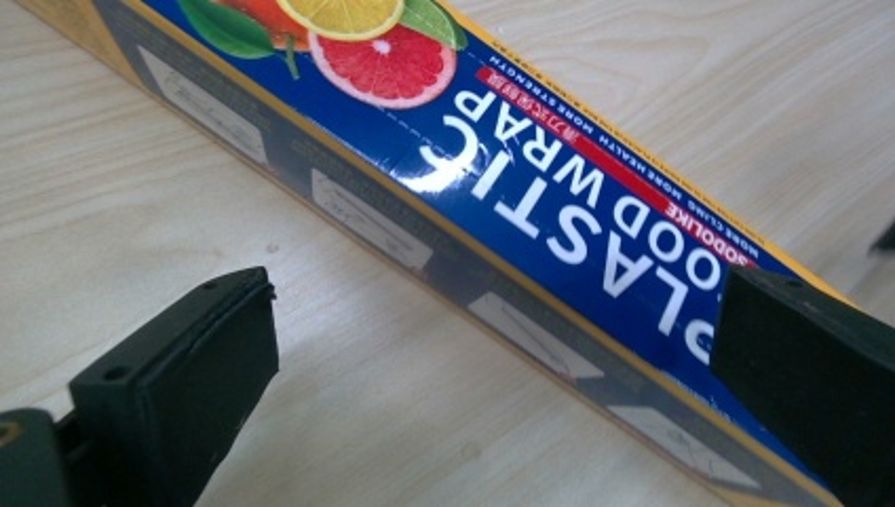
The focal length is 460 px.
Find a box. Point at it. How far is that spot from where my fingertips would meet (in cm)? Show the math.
Where the fingertips would meet: pixel (486, 284), depth ≈ 11.4 cm
Box: pixel (482, 180), depth ≈ 10.7 cm
Forward = object depth − fingertip depth = 10.7 − 11.4 = -0.7 cm
Right of the fingertips ≈ -0.2 cm
Down from the fingertips ≈ -2.5 cm
Straight-line distance = √(forward² + right² + down²) = √((-0.7)² + (-0.2)² + (-2.5)²) = 2.6 cm
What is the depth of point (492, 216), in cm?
10.5
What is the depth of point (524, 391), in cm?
14.5
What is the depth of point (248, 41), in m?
0.104
